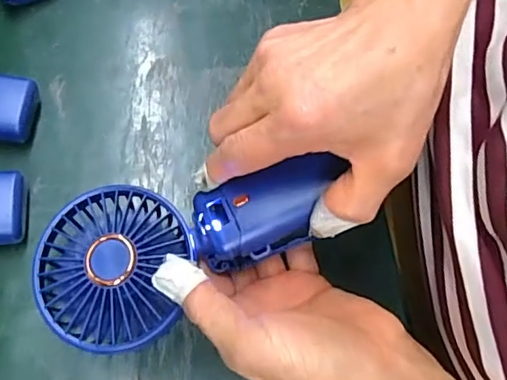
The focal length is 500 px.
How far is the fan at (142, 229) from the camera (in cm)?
26.8
